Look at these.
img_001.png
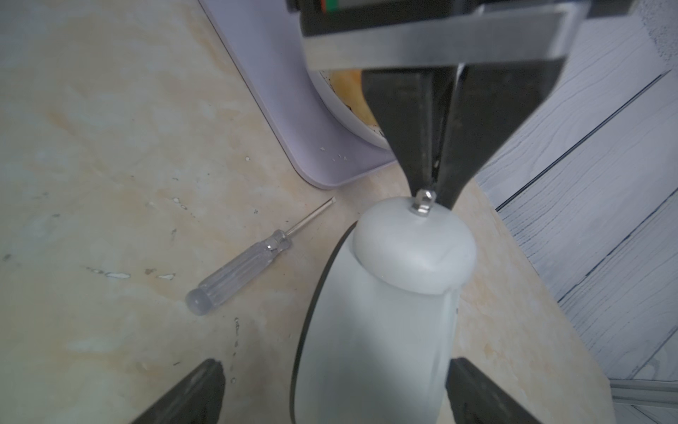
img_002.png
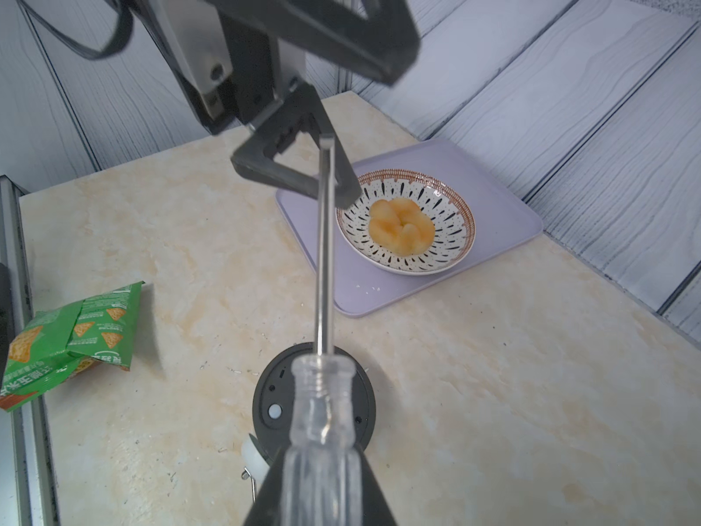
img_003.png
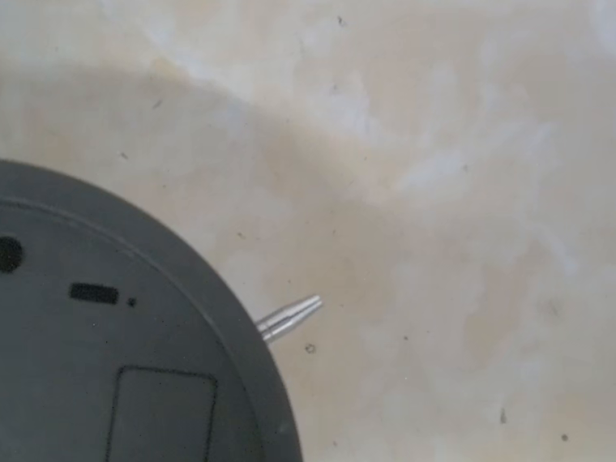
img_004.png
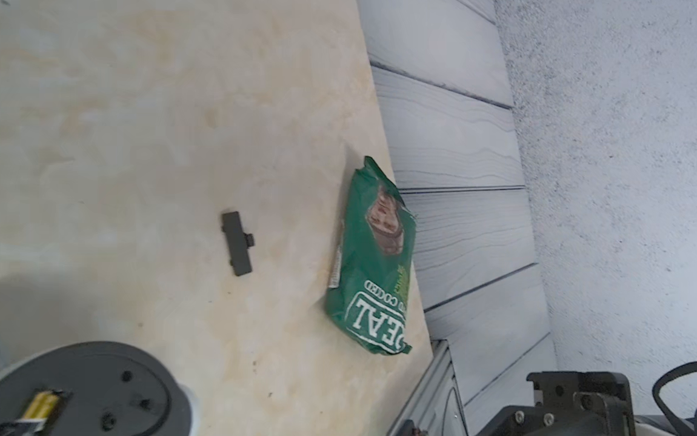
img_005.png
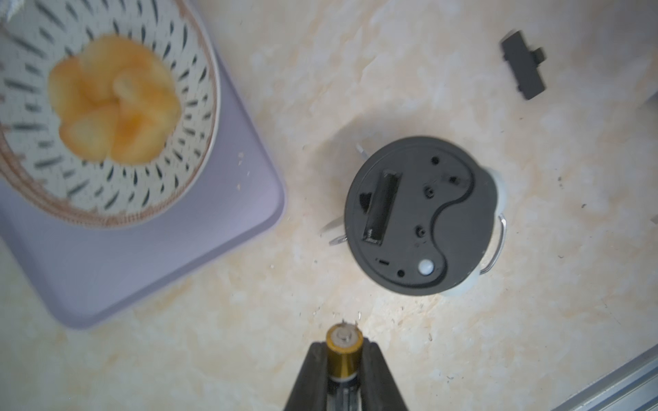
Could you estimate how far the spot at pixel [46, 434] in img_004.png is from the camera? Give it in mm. 219
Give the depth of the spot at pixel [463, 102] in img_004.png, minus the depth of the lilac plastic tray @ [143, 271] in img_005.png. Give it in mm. 486
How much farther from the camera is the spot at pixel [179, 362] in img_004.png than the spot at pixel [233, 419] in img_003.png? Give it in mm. 249
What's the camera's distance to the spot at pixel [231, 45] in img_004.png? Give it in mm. 436
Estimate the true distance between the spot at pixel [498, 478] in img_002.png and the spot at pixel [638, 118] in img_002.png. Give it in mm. 434
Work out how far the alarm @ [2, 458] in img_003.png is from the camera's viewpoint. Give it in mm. 85
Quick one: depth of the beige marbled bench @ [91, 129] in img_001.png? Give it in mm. 144
